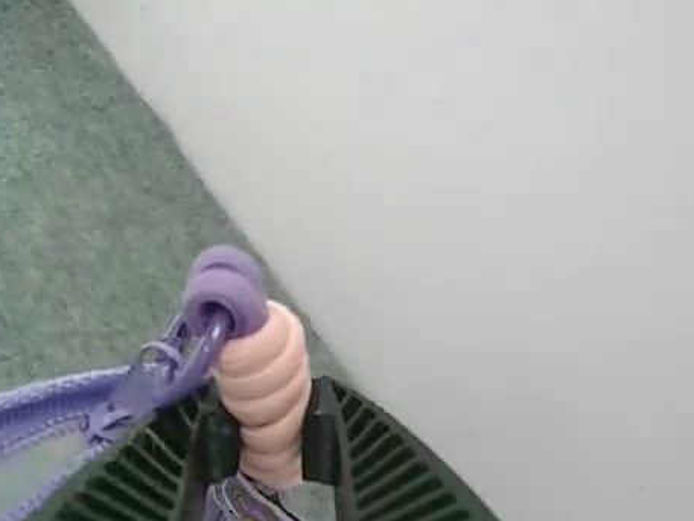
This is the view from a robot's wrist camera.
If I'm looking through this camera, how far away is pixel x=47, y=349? 377 mm.
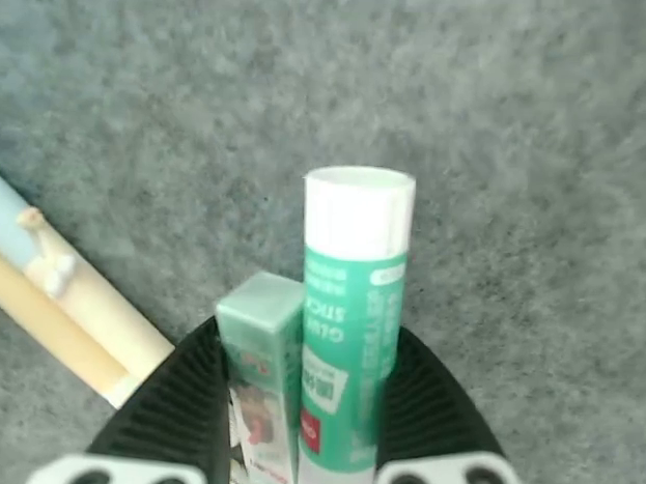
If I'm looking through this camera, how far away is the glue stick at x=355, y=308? 84 mm.
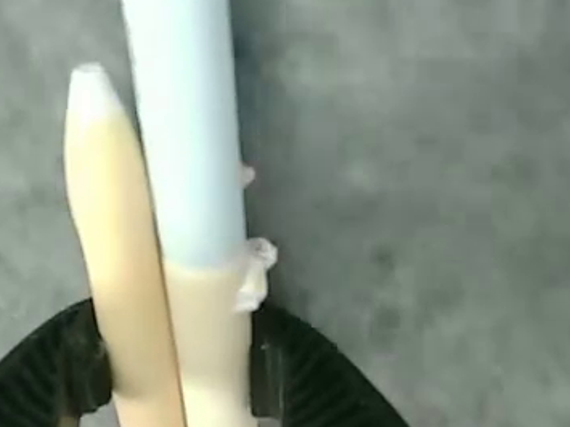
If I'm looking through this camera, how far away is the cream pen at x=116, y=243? 102 mm.
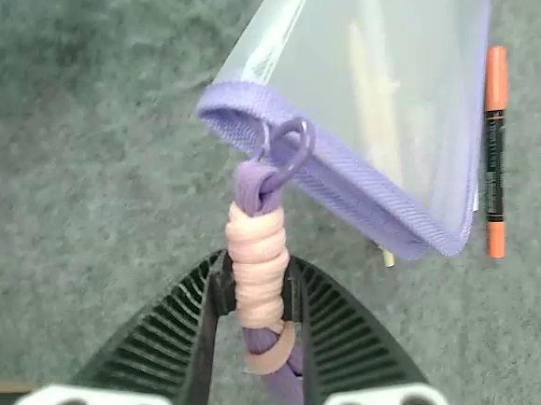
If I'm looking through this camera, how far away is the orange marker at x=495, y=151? 282 mm.
